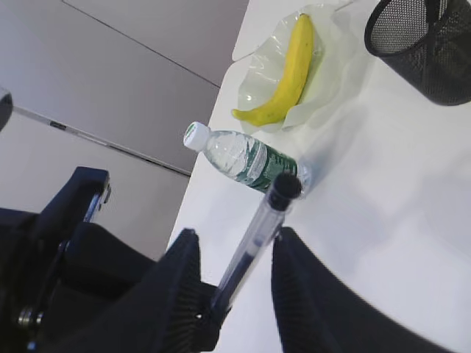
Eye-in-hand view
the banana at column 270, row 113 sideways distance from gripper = 6.5 centimetres to the right
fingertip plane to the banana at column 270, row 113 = 43.4 centimetres
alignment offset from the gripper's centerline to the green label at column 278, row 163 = 6.3 centimetres to the right / 11.7 centimetres down
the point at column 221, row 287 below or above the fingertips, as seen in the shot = below
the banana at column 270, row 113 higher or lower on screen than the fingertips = higher
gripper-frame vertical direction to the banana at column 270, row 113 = down
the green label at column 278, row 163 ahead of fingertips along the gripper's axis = 31.3 centimetres
